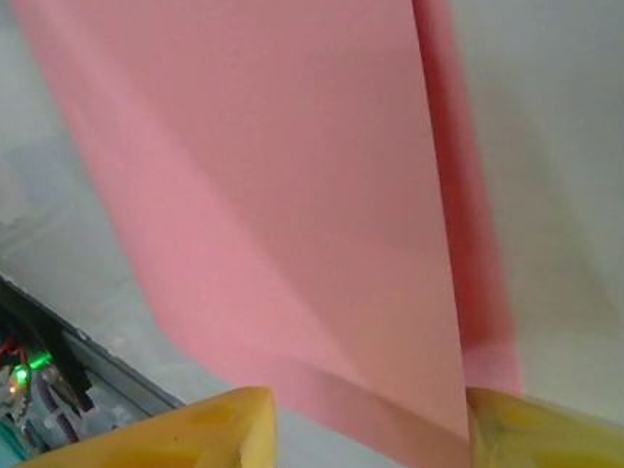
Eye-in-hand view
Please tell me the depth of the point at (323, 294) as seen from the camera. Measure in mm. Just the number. 107
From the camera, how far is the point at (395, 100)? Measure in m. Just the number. 0.070
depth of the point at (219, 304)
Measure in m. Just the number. 0.142
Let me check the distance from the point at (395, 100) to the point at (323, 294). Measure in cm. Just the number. 4.6
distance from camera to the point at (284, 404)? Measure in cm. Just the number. 14.8
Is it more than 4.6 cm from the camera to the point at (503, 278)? Yes.
